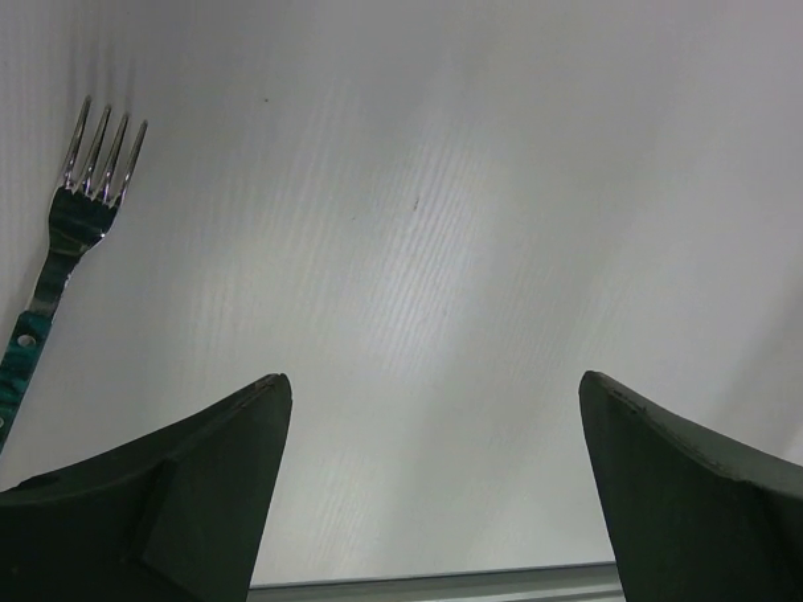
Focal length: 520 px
required lateral move for the fork at (65, 238): left
gap fingertips the aluminium rail at (425, 594) (millimetres): 330
the fork at (65, 238) approach depth from the gripper tips (millimetres): 83
